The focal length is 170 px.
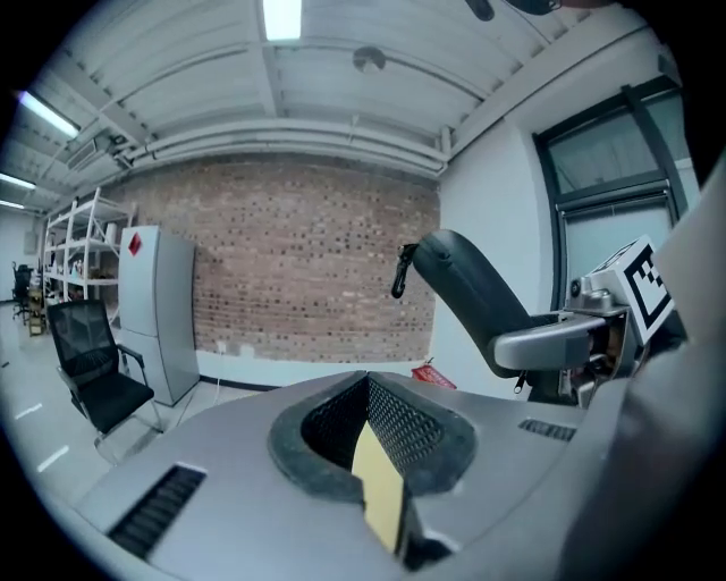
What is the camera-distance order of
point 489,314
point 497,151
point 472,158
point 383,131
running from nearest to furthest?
point 489,314
point 497,151
point 472,158
point 383,131

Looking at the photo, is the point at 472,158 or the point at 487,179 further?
the point at 472,158

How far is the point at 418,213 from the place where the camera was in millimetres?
1789

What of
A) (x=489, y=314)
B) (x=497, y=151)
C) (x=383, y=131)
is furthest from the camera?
(x=383, y=131)

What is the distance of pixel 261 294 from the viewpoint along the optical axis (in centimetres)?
148.7

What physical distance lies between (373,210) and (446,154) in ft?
3.068

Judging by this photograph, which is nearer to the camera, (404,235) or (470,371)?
(470,371)

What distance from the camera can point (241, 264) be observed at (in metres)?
1.423

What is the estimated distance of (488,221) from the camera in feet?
3.891

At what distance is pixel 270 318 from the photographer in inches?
59.78

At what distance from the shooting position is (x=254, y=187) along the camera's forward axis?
4.556 feet

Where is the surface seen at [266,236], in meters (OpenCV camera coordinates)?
(-0.958, -0.504, 1.460)

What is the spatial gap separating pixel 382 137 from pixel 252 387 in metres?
2.760

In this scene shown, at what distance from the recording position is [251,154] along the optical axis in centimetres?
133.7

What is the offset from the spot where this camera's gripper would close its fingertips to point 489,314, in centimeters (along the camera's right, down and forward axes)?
(9.3, -3.2, 1.3)

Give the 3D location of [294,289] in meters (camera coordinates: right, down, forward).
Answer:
(-0.686, 0.005, 1.557)

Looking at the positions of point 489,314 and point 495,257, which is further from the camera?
point 495,257

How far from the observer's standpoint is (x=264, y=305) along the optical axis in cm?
150.0

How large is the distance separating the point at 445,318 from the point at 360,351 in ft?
3.162

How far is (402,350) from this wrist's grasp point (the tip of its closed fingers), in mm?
1888

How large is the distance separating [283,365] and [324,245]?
128.9 cm

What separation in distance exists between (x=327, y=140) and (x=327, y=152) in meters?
0.268

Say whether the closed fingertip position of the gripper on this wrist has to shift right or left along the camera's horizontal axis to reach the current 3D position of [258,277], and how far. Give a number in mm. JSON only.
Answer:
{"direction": "left", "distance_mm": 1039}

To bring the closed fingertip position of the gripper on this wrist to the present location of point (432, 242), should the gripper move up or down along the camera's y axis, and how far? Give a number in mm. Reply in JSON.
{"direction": "up", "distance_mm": 94}

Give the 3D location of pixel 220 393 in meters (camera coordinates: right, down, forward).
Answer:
(-1.512, 1.078, 1.293)

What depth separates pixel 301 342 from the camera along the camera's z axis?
1597 millimetres

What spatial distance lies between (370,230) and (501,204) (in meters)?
1.194
